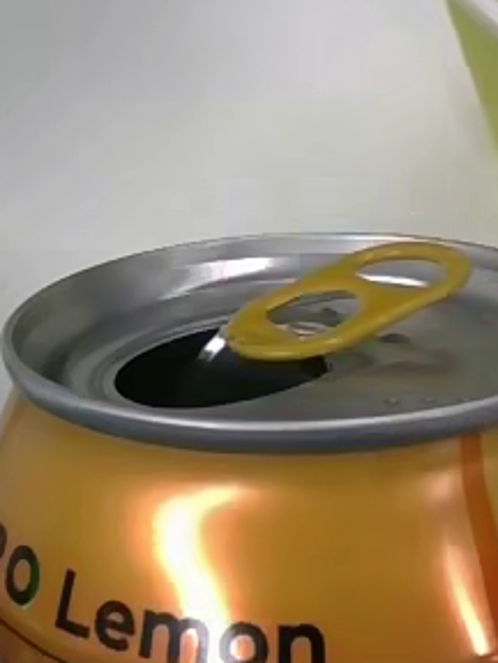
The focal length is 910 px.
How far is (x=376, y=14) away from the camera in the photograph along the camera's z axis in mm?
469

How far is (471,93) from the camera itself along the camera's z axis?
44.4 centimetres

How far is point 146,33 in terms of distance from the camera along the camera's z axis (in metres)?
0.508

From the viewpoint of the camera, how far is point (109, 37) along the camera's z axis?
0.514m

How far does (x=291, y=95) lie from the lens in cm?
47.4

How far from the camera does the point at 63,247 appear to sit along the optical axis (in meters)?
0.491

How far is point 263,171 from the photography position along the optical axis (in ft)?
1.537

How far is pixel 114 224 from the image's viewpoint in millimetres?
486

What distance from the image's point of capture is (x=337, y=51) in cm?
47.2
